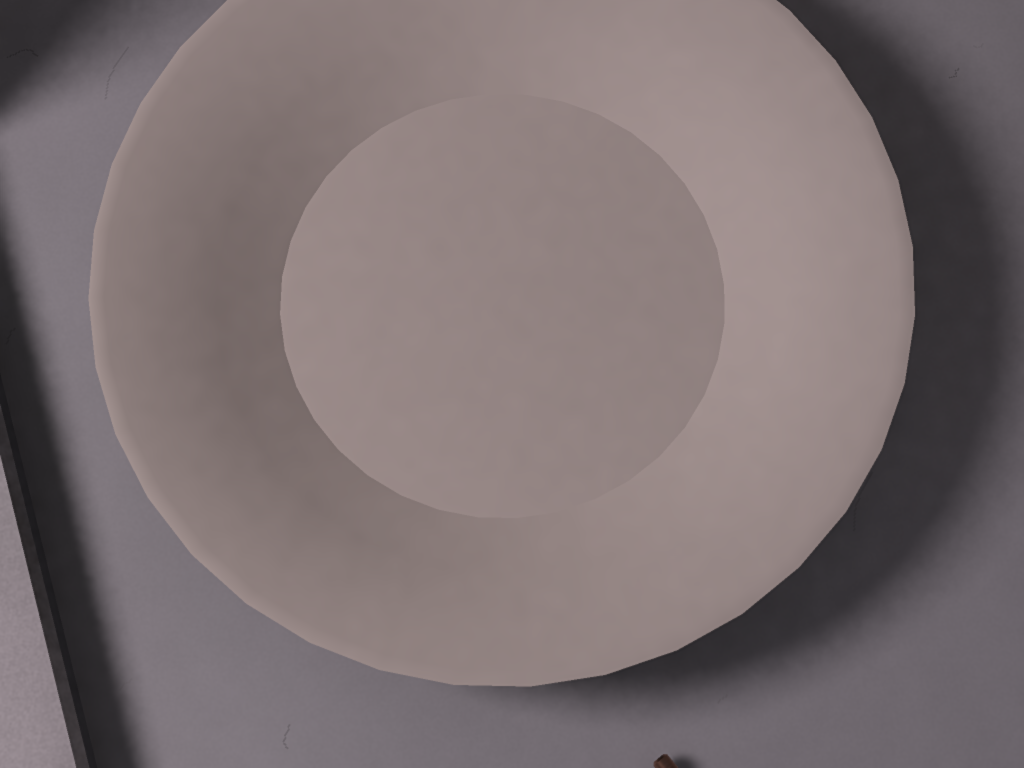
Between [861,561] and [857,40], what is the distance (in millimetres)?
112

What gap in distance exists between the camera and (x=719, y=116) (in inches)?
15.96

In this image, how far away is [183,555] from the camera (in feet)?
1.29

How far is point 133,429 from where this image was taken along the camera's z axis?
1.237 ft

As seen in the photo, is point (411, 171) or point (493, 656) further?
point (411, 171)

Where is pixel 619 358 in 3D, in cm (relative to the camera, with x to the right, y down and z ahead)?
(2.2, -0.5, 39.9)

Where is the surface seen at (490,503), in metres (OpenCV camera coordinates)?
(-0.004, 0.024, 0.391)

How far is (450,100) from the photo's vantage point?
1.356 ft

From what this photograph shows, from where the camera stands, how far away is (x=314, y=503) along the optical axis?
38.5cm

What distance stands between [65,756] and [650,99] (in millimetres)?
175

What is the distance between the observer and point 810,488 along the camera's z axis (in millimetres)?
376

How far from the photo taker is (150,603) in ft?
1.28

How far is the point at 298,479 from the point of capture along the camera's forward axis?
0.39m

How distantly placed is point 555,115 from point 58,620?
0.14 metres

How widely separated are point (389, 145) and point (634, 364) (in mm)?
69

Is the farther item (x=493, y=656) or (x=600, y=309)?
(x=600, y=309)
